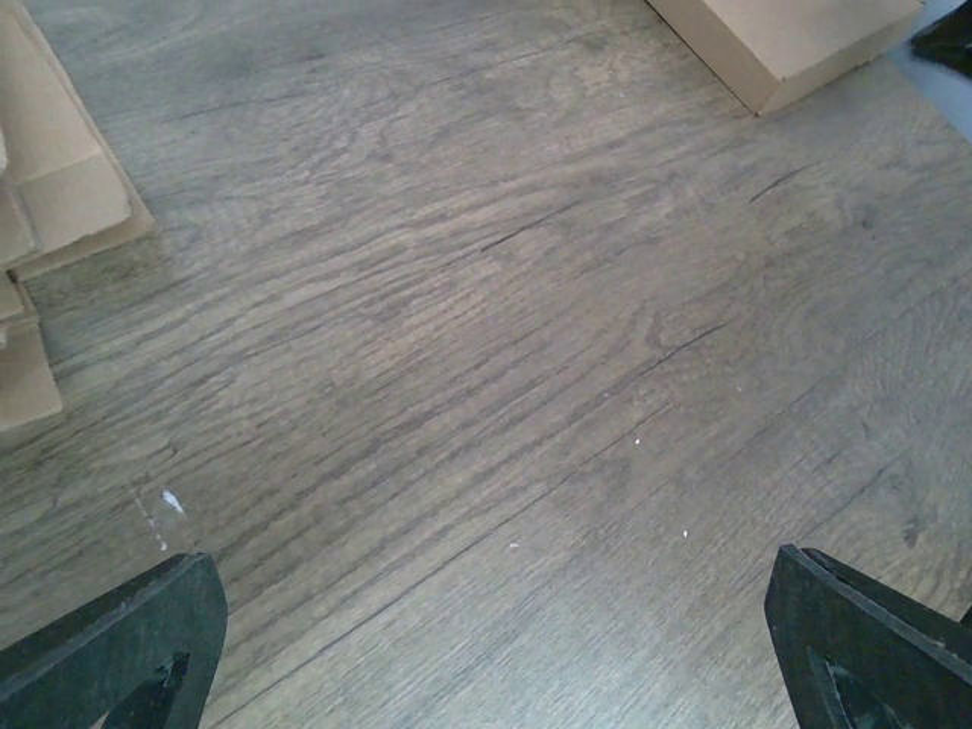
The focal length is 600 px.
[INFO] the corrugated brown paper box seen at (775,52) distance from fingertips: 43.8 cm
